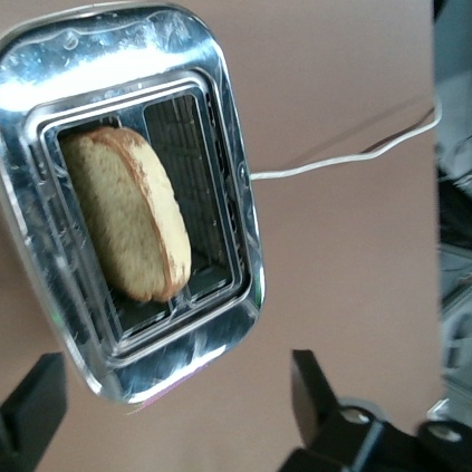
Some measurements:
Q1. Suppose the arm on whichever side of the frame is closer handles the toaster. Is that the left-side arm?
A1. Yes

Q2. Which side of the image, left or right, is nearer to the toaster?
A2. Left

